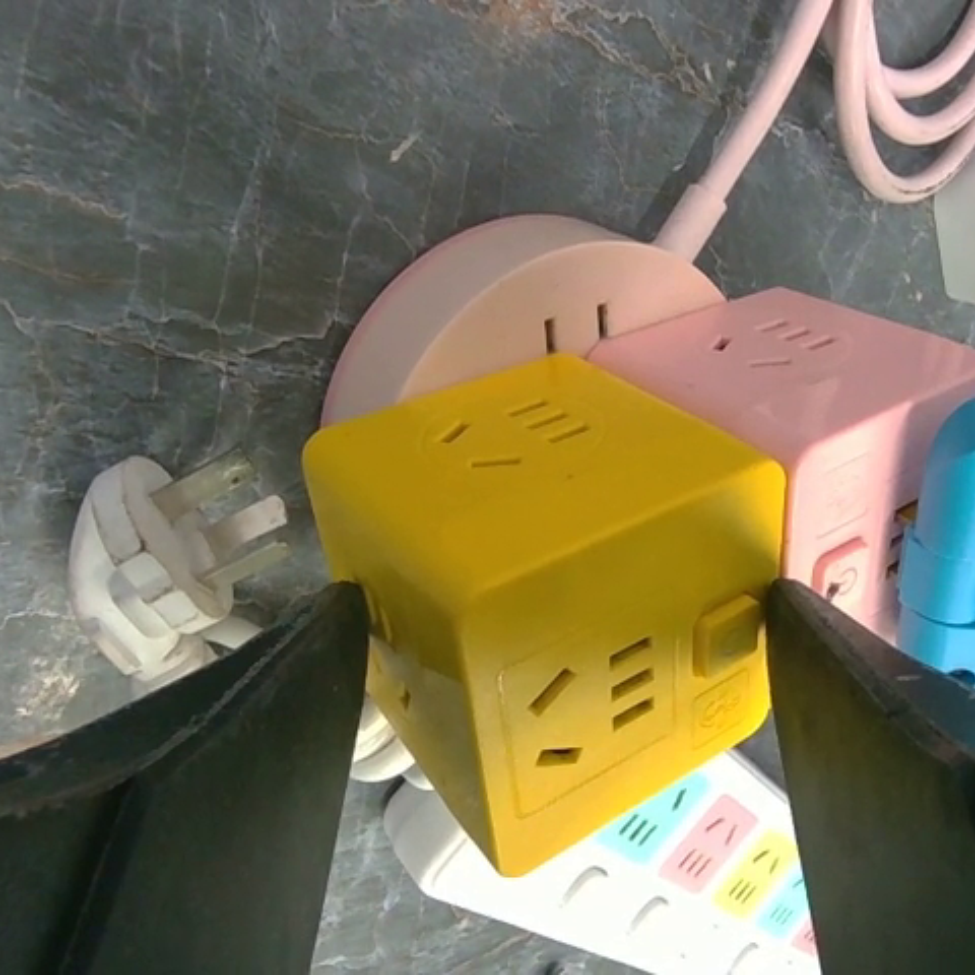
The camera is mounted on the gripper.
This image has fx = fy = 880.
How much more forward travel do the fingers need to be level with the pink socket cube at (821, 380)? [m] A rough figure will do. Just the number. 0.04
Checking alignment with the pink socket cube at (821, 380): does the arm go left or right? right
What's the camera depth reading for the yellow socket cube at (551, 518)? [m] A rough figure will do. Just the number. 0.12
